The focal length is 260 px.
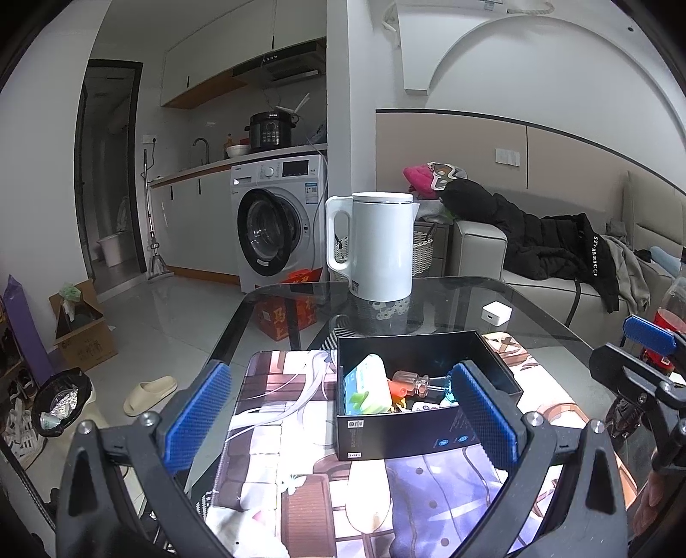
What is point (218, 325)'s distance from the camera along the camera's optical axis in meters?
1.290

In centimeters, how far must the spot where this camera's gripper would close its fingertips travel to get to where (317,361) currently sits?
24.5

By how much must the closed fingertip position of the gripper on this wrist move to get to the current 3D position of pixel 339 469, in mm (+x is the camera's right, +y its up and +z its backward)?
(-1, -136, -71)

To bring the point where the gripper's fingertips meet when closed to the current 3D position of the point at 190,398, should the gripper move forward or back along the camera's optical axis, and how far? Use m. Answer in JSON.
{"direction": "back", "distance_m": 0.058}

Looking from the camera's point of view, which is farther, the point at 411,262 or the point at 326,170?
the point at 326,170

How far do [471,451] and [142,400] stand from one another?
0.988 m

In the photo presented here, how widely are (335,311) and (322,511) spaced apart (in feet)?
1.246

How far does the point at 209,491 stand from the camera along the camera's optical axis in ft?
0.539

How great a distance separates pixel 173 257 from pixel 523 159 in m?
2.789

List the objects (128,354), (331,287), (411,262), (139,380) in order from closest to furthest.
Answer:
(411,262) → (331,287) → (139,380) → (128,354)

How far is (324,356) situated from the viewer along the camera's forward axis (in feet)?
1.225

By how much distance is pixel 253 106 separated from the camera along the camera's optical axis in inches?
68.53

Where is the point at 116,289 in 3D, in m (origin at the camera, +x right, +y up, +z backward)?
(-1.915, -0.037, -1.638)

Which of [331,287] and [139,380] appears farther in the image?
[139,380]

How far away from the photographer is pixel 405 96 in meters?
1.387

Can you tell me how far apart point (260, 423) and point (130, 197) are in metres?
2.480

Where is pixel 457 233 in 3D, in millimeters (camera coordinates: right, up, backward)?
(494, 220, -1032)

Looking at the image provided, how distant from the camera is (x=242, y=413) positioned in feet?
0.861

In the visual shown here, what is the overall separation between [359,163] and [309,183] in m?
0.286

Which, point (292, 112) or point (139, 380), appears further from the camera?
point (292, 112)

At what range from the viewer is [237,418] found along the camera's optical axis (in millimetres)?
256

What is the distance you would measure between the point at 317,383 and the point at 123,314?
1.769 m

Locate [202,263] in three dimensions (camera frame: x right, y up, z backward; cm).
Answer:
(-109.3, 17.1, -186.0)

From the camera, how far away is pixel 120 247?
2.347m

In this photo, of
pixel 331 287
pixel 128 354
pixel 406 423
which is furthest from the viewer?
pixel 128 354

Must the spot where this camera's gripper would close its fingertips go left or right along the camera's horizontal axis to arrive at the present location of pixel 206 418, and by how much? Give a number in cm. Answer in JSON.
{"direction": "left", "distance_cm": 4.9}

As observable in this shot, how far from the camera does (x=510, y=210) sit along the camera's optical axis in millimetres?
1040
